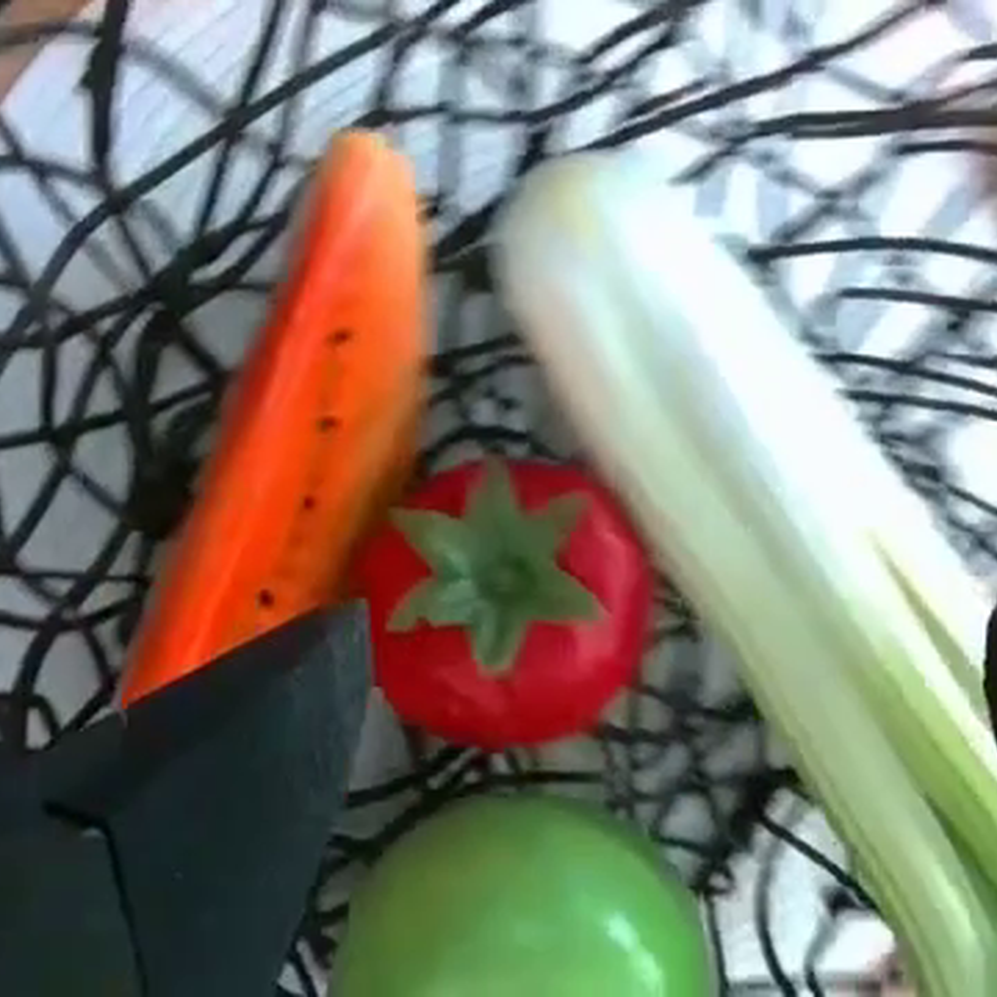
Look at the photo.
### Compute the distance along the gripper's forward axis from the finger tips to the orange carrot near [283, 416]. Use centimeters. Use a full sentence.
The forward distance from the fingertips along the gripper's axis to the orange carrot near [283, 416] is 7.0 centimeters.

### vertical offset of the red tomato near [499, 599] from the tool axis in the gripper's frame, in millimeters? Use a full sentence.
The up/down move of the end effector in its own frame that lines it up with the red tomato near [499, 599] is 29 millimeters down.

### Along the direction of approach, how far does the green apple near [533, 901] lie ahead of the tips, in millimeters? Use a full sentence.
The fingertips would draw even with the green apple near [533, 901] after a forward move of 44 millimeters.

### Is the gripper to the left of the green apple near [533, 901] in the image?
no

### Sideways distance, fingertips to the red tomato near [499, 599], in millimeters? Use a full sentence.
Compared with the fingertips, the red tomato near [499, 599] sits off to the side by 33 millimeters to the left.

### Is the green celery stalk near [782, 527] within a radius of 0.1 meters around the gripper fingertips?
yes

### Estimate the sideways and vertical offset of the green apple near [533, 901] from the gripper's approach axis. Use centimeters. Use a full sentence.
Aligning the claw with the green apple near [533, 901] in gripper coordinates takes 2.6 centimeters to the left and 8.2 centimeters down.

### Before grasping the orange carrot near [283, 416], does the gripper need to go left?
yes

